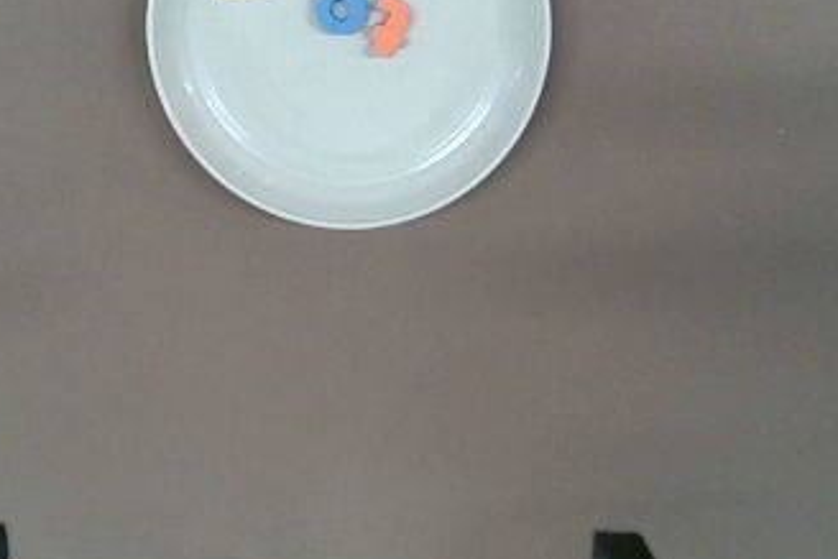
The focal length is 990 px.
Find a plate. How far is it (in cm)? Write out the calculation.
Pixel: (325, 131)
Edges: (146, 28), (550, 28)
Size in the image = 550 − 146 = 404 px
True size ≈ 19.8 cm
Depth = focal length × true size ÷ size in the image = 990 × 19.8 ÷ 404 = 48.5 cm
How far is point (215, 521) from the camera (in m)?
0.604
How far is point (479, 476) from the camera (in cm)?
59.1
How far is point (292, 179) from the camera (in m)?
0.521
